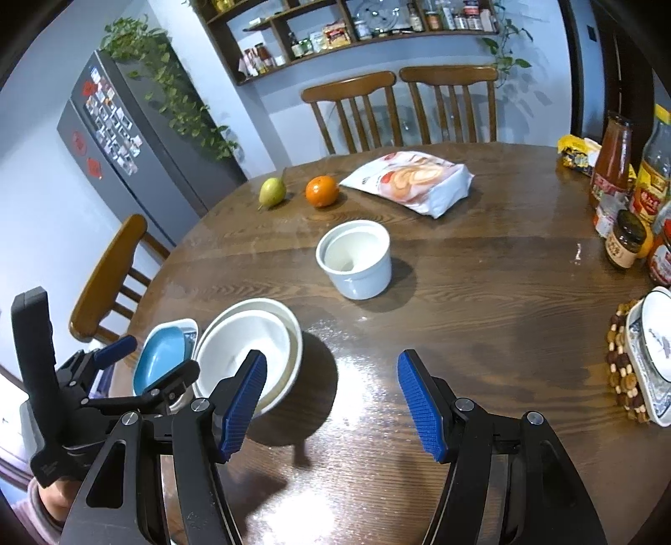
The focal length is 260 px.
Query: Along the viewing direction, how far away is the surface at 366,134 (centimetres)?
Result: 108.9
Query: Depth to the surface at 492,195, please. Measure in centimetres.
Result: 35.4
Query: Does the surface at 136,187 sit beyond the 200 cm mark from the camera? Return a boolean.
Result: false
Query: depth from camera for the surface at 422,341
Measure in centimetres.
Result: 25.9
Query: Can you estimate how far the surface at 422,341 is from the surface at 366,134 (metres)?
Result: 1.153
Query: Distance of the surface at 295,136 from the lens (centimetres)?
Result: 135.8
